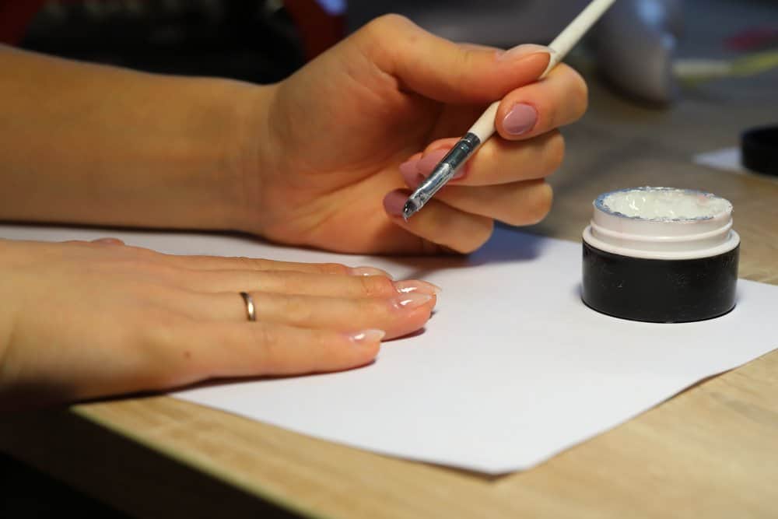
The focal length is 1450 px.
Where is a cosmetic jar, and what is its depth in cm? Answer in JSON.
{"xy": [660, 255], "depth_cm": 40.8}
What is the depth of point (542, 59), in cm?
44.9
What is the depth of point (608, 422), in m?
0.358
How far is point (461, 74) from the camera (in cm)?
45.3
